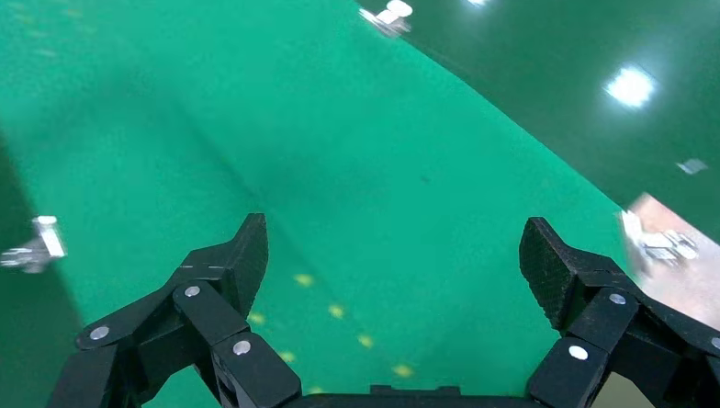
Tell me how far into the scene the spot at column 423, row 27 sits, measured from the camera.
58.3 centimeters
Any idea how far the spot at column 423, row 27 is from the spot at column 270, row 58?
23.6 centimeters
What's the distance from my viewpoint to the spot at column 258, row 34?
64.0 centimeters
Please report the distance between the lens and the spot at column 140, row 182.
57.3 centimeters
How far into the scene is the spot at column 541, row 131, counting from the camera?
48.8 centimeters
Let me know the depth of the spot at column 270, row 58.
61.7 centimeters
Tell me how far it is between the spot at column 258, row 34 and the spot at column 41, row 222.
42.0 centimeters
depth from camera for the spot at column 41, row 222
57.8 centimeters
